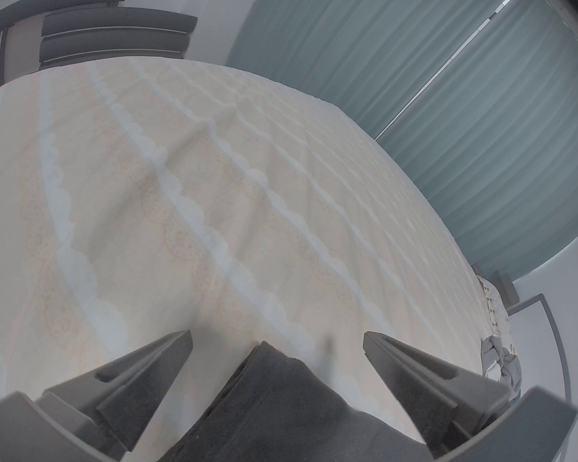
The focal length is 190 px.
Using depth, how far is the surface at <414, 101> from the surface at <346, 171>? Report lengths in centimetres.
They're about 119.5 cm apart.

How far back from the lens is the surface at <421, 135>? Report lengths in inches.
The camera is 40.2 in from the surface at <421, 135>.

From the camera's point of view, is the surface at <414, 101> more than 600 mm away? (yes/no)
yes

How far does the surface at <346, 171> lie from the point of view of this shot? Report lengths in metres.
0.326 m from the camera.

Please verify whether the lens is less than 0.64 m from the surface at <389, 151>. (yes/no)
no

